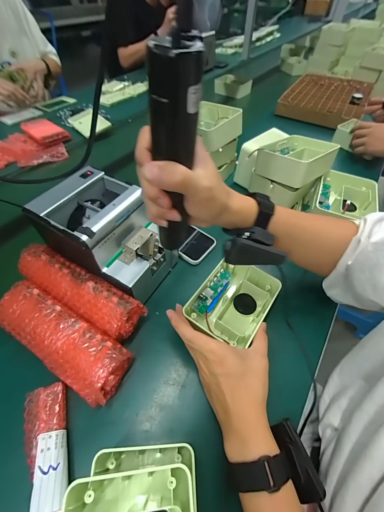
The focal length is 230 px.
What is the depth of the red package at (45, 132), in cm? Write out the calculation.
Endpoints: (20, 124), (71, 139)
Real span ≈ 17.3 cm
Apparent span = √((71 - 20)² + (139 - 124)²) = 53 px
Depth = focal length · real span / apparent span = 230 · 17.3 / 53 = 75.1 cm
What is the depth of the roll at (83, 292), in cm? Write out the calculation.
Endpoints: (22, 252), (136, 325)
Real span ≈ 20.4 cm
Apparent span = √((136 - 22)² + (325 - 252)²) = 135 px
Depth = focal length · real span / apparent span = 230 · 20.4 / 135 = 34.8 cm
